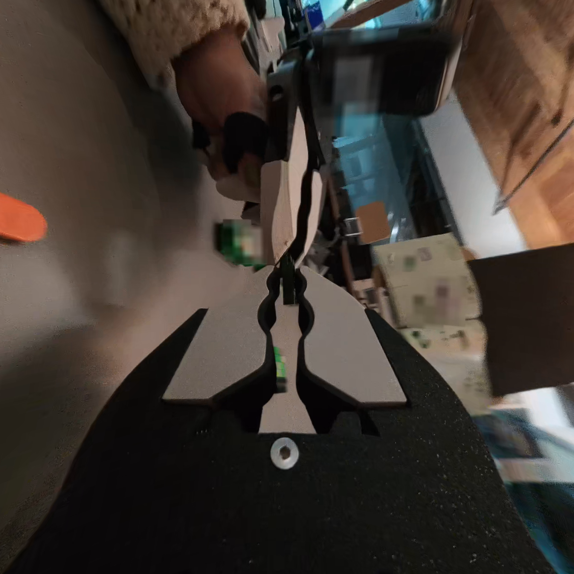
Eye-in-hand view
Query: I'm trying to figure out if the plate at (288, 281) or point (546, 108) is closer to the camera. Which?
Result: plate at (288, 281)
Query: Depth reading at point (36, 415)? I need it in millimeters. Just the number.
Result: 87
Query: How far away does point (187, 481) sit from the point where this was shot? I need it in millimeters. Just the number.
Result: 45
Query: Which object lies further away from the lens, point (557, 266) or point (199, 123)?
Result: point (557, 266)
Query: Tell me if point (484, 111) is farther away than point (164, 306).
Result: yes
